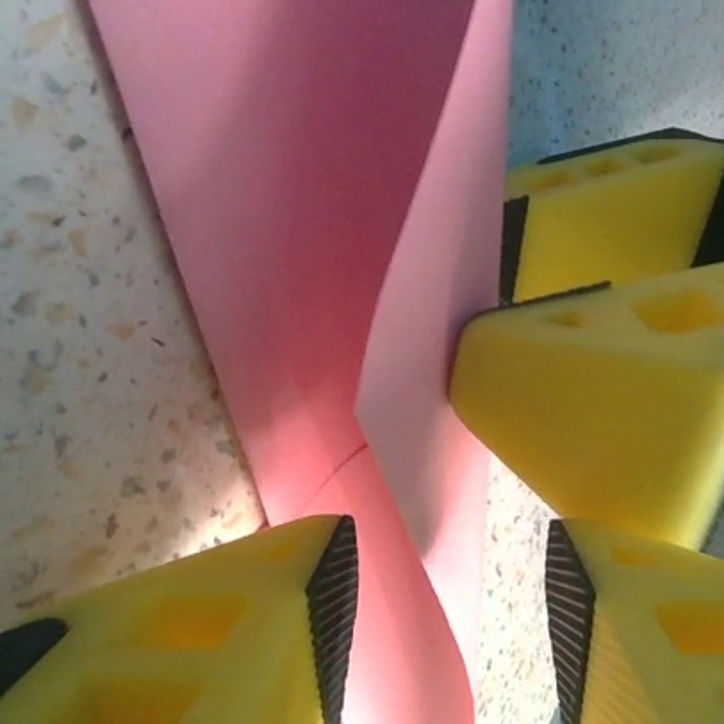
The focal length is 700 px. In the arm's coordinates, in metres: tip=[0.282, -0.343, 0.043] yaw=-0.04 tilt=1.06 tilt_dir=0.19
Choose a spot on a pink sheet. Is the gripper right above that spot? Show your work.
Pink sheet: at (305, 20)
Where the gripper would land: (282, 487)
Offset right in the picture ≈ 0.007 m
Offset up in the picture ≈ 0.069 m
Picture right, in the arm's axes = (cos(yaw), sin(yaw)) = (cos(-0.04), sin(-0.04)) = (0.999, -0.040)
Picture up, in the arm's axes = (-sin(yaw), cos(yaw)) = (0.040, 0.999)
Move = offset right × picture right + offset up × picture up = 0.007 × (0.999, -0.040) + 0.069 × (0.040, 0.999) = (0.010, 0.069) m
Target = tip + move = (0.282, -0.343) + (0.010, 0.069) = (0.292, -0.274) m
Distance to move = √(0.010² + 0.069²) = 0.070 m
Lined up (within 0.02 m)? 0.070 ≥ 0.02, so no
